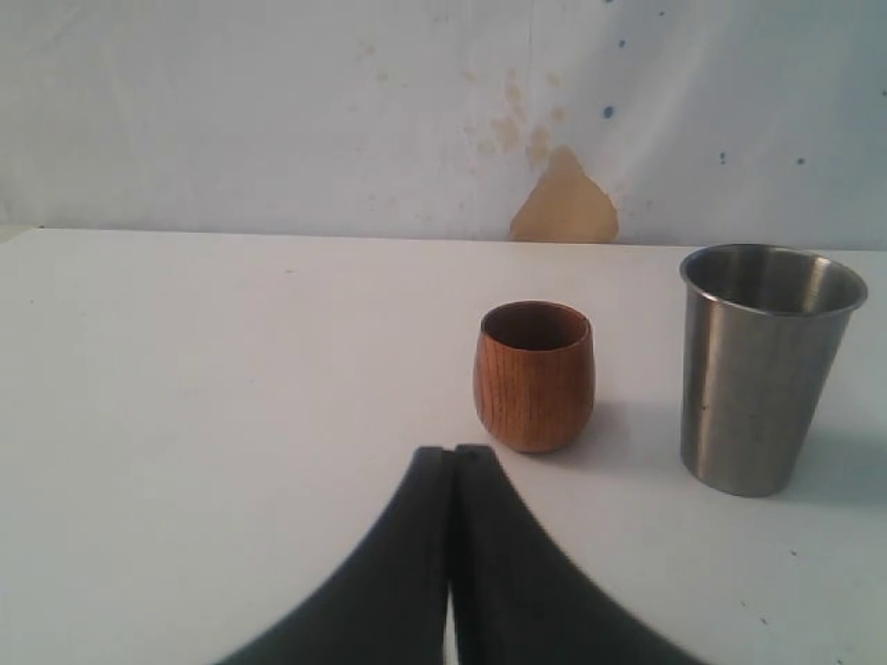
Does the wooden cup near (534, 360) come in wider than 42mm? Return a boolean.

True

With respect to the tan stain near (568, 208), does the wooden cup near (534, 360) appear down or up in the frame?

Down

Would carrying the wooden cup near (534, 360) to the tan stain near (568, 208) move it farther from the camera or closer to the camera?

Farther

